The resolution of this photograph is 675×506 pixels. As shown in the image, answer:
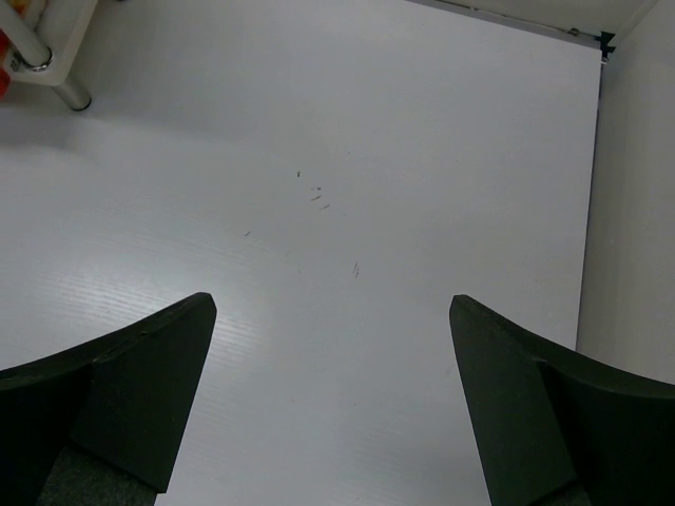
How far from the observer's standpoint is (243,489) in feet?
1.19

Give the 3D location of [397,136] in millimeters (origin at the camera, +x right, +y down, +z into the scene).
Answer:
(58, -131, 478)

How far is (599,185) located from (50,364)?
1.842ft

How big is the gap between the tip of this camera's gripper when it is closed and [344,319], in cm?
26.8

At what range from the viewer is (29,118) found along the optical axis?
453mm

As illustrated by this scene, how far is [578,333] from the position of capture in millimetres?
470

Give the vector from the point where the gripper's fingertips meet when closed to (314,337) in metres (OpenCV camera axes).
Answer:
(-0.026, 0.067, 0.256)

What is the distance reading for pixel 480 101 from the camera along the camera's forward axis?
0.50m

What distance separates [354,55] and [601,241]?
1.198ft

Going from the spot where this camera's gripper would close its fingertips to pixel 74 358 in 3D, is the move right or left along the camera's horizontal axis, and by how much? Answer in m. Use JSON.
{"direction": "left", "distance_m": 0.053}

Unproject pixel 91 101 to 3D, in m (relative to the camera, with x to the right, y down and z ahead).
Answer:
(-0.290, -0.168, 0.464)

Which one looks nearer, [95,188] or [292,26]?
[95,188]

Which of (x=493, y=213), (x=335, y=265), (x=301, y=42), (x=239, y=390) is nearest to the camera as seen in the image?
(x=239, y=390)

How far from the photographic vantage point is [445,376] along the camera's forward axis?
15.86 inches

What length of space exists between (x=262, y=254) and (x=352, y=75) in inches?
9.71

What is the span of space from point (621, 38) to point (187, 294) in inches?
24.54

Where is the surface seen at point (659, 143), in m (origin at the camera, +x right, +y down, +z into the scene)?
(0.319, -0.109, 0.418)

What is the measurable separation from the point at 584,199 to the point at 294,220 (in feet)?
1.08

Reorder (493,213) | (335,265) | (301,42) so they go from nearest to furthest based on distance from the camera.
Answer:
(335,265) → (493,213) → (301,42)

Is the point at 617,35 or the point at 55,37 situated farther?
the point at 617,35

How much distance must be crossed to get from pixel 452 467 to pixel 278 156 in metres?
0.36

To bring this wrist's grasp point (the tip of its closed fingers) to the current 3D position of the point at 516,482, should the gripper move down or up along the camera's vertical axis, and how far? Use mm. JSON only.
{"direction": "down", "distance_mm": 32}

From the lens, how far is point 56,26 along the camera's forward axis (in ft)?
1.32

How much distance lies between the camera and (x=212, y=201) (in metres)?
0.44

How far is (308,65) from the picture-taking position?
0.50 meters

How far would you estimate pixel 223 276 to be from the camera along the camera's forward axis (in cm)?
41.7

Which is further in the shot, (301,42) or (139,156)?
(301,42)
